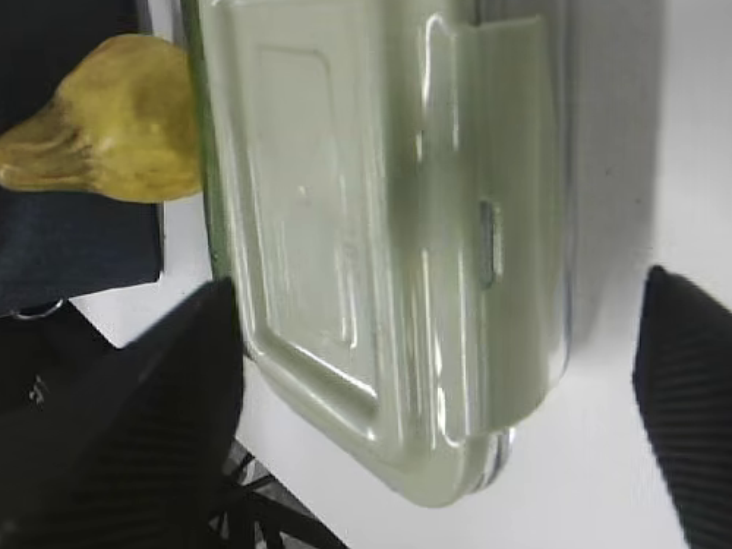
how much do we shift the wrist sideways to center the fingers on the yellow pear @ x=114, y=135 left 124 millimetres
Tell me whether the jaws would still fall short of the yellow pear @ x=114, y=135 once pushed 200 millimetres along their axis. Answer yes or no. no
